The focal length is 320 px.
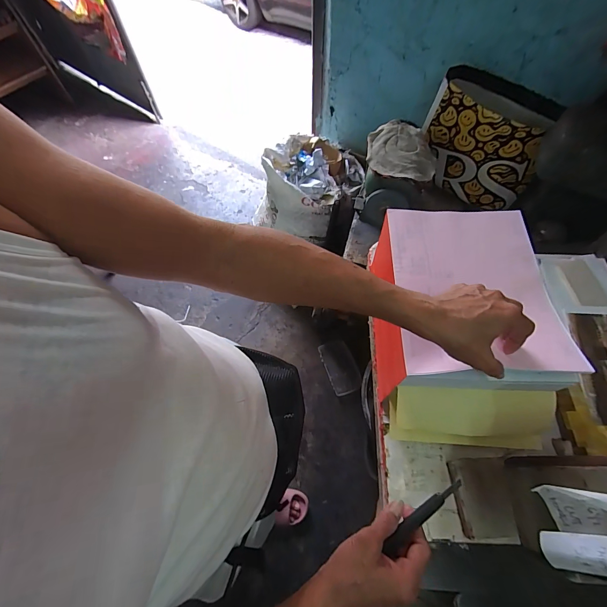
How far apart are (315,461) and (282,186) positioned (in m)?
1.113

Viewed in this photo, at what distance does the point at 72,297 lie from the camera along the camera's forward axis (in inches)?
7.32

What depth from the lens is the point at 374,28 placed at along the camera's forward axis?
96.9 cm

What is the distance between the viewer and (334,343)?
1.504 m

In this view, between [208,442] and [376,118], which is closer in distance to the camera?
[208,442]

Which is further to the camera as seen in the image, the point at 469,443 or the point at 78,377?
the point at 469,443

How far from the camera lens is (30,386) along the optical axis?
152 mm

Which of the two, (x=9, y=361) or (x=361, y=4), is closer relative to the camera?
(x=9, y=361)

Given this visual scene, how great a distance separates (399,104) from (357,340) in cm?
92.9

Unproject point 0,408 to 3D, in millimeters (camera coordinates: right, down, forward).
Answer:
(-133, 46, 140)

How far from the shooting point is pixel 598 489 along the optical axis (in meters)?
0.288

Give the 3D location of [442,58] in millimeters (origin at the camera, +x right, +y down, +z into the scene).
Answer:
(392, -692, 904)

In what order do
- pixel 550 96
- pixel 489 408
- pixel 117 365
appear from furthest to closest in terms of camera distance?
1. pixel 550 96
2. pixel 489 408
3. pixel 117 365

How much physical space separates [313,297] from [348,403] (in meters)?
1.174

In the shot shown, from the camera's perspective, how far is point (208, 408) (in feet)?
1.032

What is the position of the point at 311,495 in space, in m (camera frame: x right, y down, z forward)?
(0.033, 0.758, 1.263)

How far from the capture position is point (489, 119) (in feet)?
2.687

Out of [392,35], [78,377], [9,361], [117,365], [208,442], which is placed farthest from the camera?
[392,35]

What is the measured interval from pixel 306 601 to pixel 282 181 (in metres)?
1.153

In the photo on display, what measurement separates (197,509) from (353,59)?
1.316m

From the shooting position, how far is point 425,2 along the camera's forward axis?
865mm

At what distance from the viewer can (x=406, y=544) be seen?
358 millimetres

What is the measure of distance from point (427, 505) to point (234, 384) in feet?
0.852
